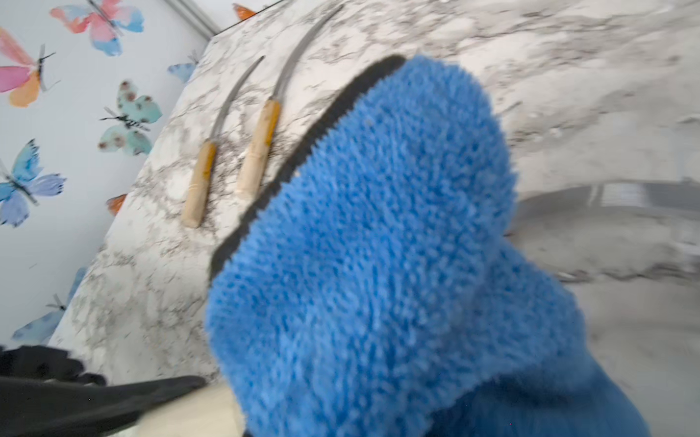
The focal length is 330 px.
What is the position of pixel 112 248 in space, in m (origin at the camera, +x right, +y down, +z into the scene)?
(-0.409, 0.046, 0.559)

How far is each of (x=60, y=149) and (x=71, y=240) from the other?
6.25 inches

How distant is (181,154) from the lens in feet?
1.808

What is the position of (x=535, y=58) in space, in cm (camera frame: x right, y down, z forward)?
(13.8, -11.2, 24.2)

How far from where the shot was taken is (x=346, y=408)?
49 millimetres

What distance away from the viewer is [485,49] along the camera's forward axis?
27.1 cm

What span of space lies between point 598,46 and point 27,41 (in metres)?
0.812

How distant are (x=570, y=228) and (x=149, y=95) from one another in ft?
2.583

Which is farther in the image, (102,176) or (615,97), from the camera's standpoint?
(102,176)

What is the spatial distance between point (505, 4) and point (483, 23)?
2.2cm

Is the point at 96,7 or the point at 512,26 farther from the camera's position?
the point at 96,7

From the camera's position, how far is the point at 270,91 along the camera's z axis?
1.504 feet

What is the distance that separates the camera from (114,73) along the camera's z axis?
2.078 ft

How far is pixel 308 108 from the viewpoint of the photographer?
389 millimetres

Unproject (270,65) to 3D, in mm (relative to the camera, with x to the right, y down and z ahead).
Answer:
(-124, -223, 493)

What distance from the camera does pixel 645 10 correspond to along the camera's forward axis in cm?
21.0

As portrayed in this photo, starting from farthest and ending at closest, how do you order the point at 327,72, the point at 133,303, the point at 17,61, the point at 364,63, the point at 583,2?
1. the point at 17,61
2. the point at 133,303
3. the point at 327,72
4. the point at 364,63
5. the point at 583,2

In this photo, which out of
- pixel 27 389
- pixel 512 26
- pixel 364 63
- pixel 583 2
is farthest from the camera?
pixel 364 63

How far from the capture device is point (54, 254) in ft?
1.943

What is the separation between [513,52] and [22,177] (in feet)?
2.496

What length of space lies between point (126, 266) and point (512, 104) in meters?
0.549

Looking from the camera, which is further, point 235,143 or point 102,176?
point 102,176

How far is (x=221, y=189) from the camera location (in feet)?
1.409
